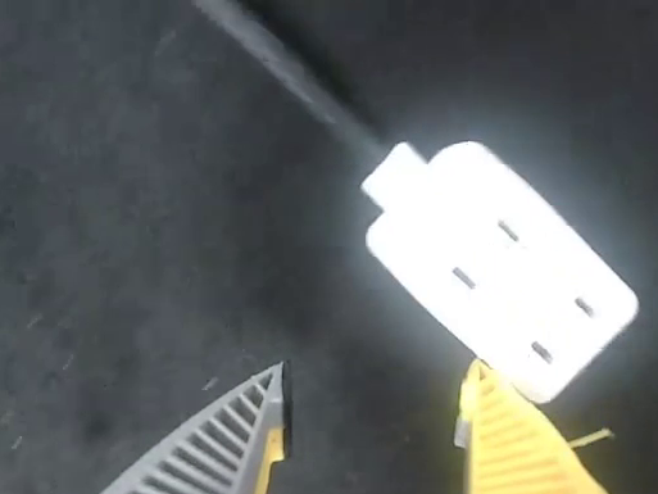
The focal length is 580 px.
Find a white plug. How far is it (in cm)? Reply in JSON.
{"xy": [466, 236], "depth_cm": 13.3}
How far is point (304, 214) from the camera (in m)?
0.132
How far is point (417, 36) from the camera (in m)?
0.123
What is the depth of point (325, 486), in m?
0.146
